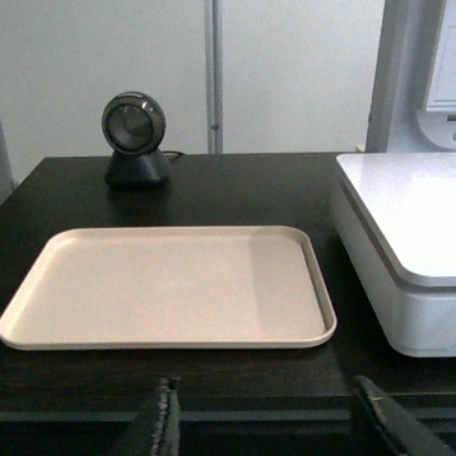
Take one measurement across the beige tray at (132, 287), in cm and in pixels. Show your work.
Real size ≈ 29.9 cm
Opposite edges: (18, 289), (323, 286)
Apparent size = √((323 - 18)² + (289 - 286)²) = 305 px
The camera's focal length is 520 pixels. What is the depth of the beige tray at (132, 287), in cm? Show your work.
Depth = focal length · real size / apparent size = 520 · 29.9 / 305 = 51.0 cm
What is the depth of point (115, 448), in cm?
7.6
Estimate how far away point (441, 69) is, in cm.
59.0
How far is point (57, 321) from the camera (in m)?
0.474
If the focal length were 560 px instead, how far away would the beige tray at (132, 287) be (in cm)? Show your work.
Depth = focal length · real size / apparent size = 560 · 29.9 / 305 = 54.9 cm
